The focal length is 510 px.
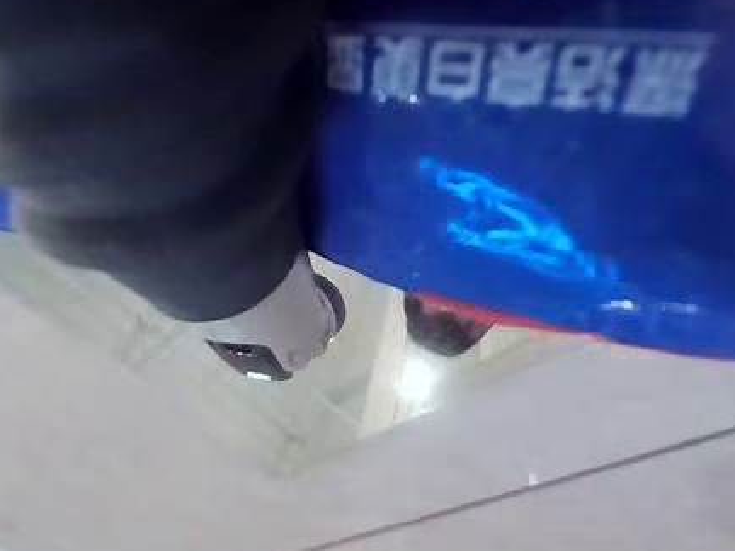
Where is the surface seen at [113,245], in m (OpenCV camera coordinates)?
(-0.035, -0.004, 0.067)

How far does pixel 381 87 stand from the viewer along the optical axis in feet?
0.236

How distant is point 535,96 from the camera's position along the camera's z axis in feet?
0.211

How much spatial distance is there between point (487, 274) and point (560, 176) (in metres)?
0.019

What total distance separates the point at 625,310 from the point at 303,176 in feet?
0.161

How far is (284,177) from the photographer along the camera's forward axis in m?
0.075

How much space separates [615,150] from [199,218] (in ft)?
0.167

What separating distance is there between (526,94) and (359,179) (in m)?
0.026

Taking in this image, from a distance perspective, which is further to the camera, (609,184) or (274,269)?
(274,269)

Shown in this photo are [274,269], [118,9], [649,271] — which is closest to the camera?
[118,9]

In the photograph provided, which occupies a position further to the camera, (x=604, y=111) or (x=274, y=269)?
(x=274, y=269)

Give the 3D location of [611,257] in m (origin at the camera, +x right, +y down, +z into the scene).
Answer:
(0.029, -0.002, 0.067)

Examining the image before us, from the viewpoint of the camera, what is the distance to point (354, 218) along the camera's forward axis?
8.5cm

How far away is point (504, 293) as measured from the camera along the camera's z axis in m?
0.080

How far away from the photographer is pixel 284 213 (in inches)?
3.27

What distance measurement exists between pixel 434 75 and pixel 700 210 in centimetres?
3.4

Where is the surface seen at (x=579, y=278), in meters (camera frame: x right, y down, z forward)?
(0.027, 0.000, 0.070)

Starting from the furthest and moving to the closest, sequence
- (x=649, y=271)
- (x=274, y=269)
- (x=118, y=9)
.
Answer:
(x=274, y=269) → (x=649, y=271) → (x=118, y=9)

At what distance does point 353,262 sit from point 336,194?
0.013 metres

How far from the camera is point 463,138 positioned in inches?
2.77

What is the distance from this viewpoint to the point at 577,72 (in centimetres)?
6.2

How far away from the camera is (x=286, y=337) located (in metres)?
0.110
